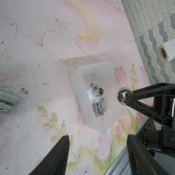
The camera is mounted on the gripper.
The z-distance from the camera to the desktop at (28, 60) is 23 cm.
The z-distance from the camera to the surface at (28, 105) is 22 cm.
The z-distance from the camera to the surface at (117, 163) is 31 cm.
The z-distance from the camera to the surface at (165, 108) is 15 cm.
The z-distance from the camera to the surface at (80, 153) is 25 cm.
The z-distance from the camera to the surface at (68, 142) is 10 cm.
